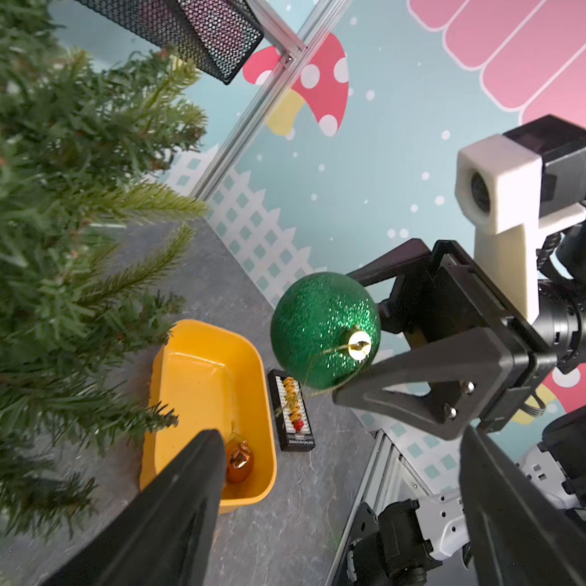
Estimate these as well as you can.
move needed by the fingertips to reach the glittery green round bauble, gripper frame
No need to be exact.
Left: 0 centimeters, up: 1 centimeter, forward: 6 centimeters.
